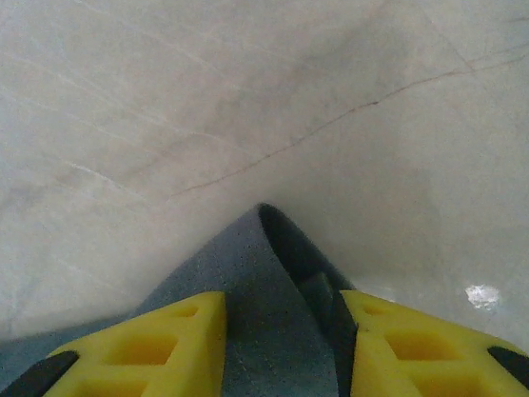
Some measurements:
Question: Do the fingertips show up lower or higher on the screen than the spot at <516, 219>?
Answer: lower

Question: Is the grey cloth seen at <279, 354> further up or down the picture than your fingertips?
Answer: down

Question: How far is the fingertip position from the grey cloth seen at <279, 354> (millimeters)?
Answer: 11

